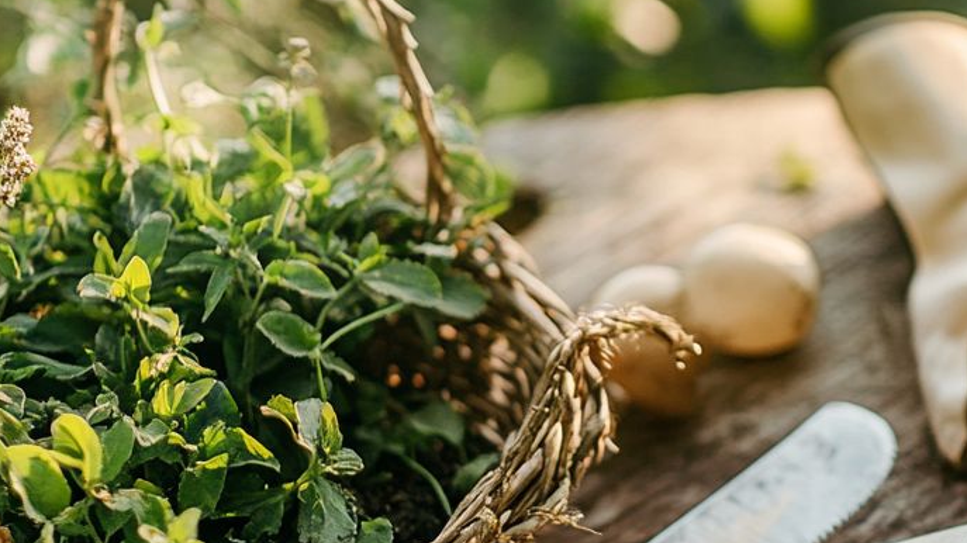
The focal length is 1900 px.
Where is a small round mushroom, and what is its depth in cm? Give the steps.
Location: (649, 349)
Endpoints: (634, 267), (666, 415)
Size in the image = sqrt((666 - 634)^2 + (415 - 267)^2) = 151 px
Physical size: about 5.7 cm
Depth = focal length * physical size / size in the image = 1900 * 5.7 / 151 = 71.7 cm
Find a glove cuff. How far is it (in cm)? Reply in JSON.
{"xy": [946, 125], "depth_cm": 79.3}
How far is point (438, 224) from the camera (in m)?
0.671
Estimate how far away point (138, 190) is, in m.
0.636
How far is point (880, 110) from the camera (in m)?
0.824
